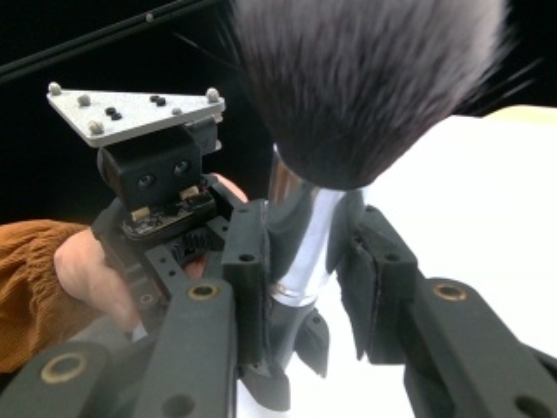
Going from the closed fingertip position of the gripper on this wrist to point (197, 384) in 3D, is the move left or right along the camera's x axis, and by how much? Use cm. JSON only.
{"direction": "left", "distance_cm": 1.6}

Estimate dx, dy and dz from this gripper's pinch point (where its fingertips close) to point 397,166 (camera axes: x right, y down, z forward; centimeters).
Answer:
(14.4, -6.0, 36.8)

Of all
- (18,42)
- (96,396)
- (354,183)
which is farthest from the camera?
(18,42)

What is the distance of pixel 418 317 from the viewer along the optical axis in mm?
69

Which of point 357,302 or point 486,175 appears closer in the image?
point 357,302

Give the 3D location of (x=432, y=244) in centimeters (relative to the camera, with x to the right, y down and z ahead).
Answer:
(13.1, 3.0, 32.4)

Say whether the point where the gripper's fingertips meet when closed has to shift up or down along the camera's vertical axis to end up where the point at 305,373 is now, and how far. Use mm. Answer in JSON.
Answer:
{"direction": "down", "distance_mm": 103}

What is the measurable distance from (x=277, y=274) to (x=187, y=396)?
5.0cm

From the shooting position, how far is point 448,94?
61mm

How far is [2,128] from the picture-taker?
0.820 metres

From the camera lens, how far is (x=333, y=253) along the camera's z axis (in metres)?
0.087

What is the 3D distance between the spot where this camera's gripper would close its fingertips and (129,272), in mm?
96

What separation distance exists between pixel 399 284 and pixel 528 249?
0.262 m

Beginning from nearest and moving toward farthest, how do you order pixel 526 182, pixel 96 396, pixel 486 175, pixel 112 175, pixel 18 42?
pixel 96 396 → pixel 112 175 → pixel 526 182 → pixel 486 175 → pixel 18 42

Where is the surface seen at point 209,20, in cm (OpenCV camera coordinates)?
(-16.0, -43.8, 86.8)

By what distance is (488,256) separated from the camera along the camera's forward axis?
28.9 cm

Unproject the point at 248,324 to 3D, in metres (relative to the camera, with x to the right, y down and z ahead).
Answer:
(-0.006, 0.024, 0.078)

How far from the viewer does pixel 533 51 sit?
103.8 cm

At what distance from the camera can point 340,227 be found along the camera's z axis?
0.082m

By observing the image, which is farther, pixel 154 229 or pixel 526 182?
pixel 526 182

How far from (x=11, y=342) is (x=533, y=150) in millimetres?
503

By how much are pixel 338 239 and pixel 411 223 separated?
0.300m

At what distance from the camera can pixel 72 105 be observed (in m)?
0.167

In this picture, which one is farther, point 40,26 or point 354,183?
point 40,26

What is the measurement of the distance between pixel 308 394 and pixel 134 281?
0.447 ft

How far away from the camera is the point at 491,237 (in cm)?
30.6

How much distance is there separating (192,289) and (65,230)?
232mm
